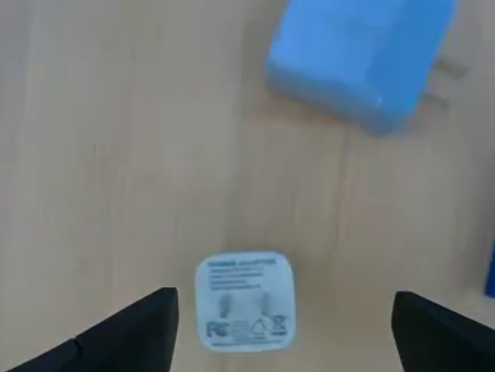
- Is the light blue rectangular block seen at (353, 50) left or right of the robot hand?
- right
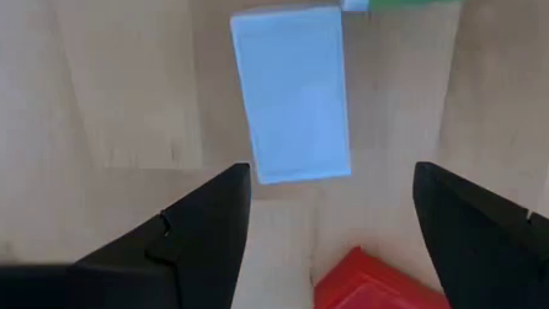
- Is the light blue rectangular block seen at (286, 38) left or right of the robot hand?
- left
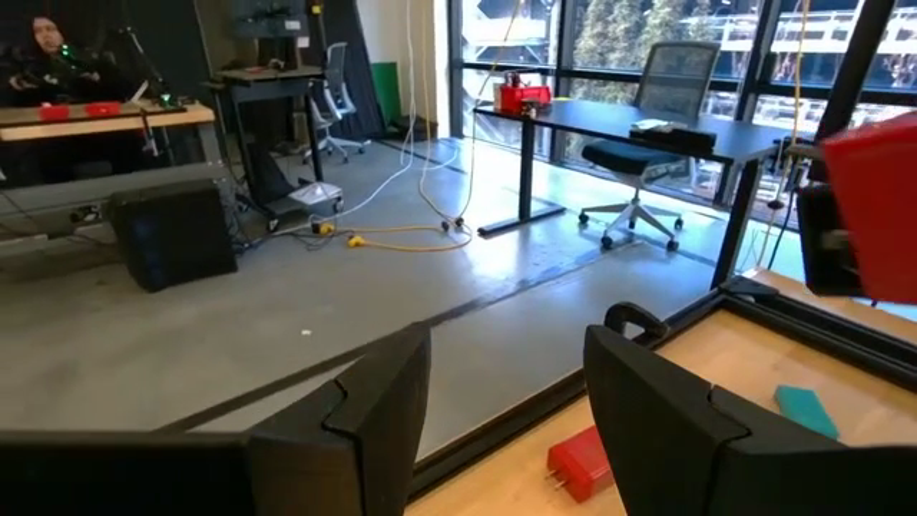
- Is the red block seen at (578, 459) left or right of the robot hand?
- right
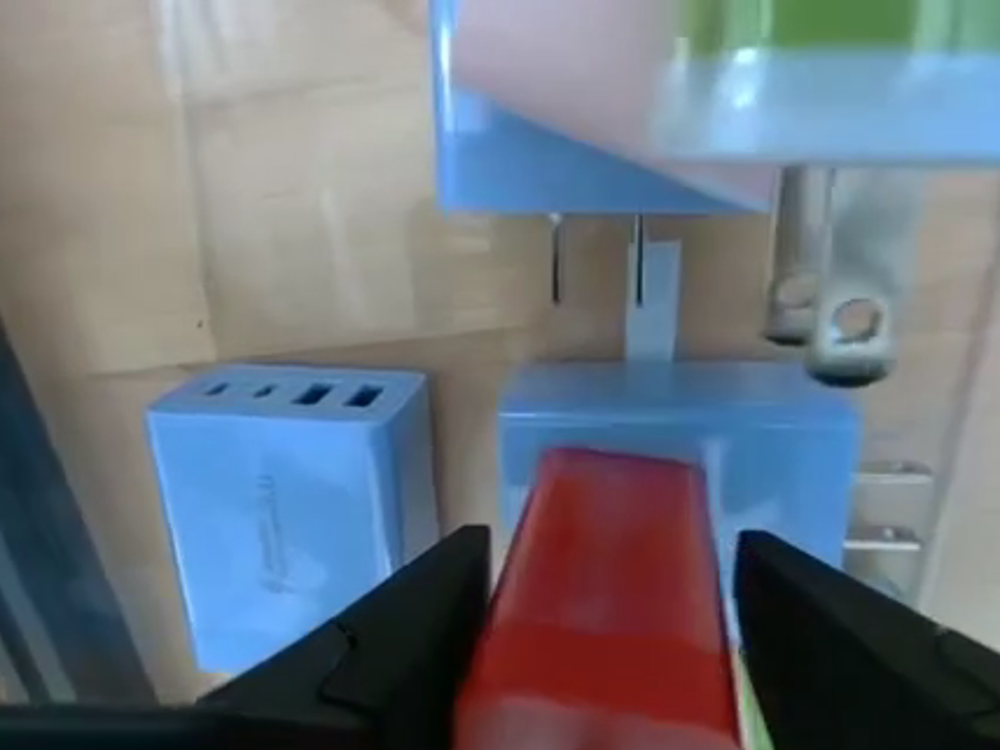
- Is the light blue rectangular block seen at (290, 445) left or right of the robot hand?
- left
